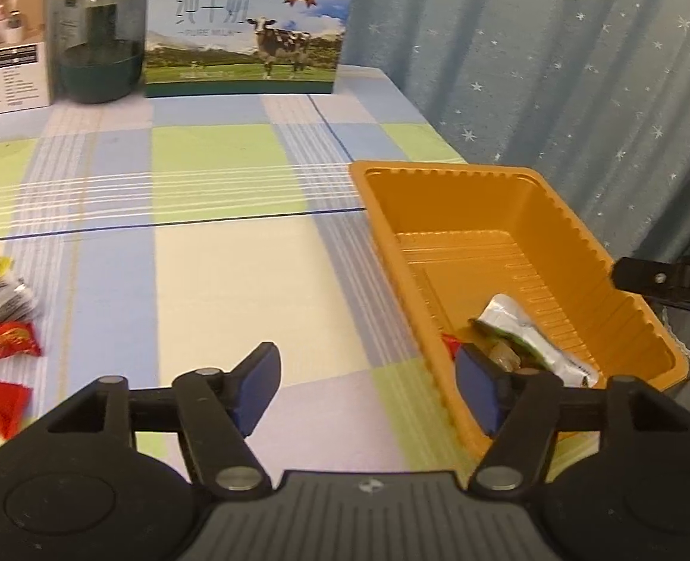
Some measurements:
> Give me the depth of the blue starred curtain at [589, 15].
27.6 inches.
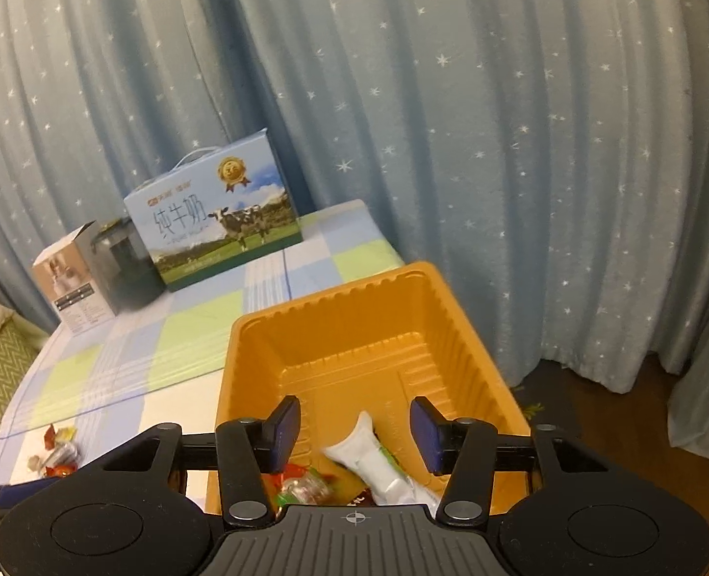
> Give me the depth of the white-green snack packet at [380, 460].
9.6 inches.
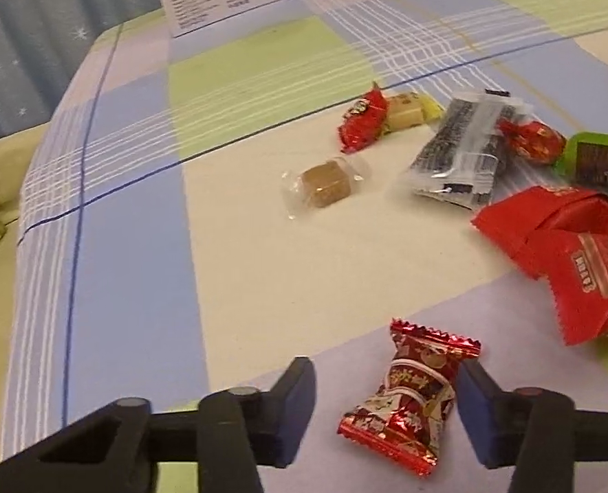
> Give me the depth of the shiny red candy at [410, 404].
6.3 inches.
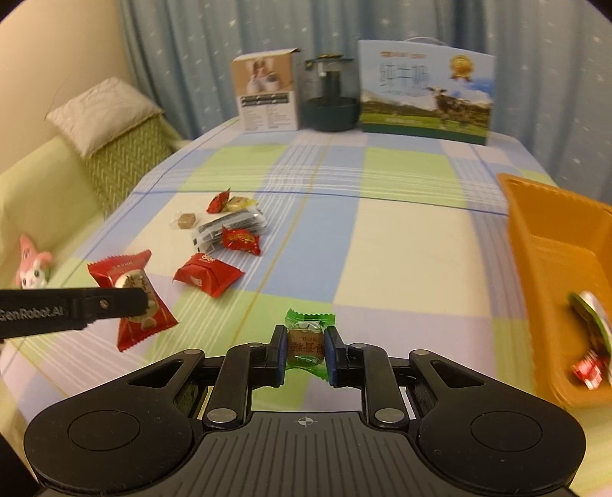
> Give me the depth of the orange bin at [535, 228].
10.7 inches.
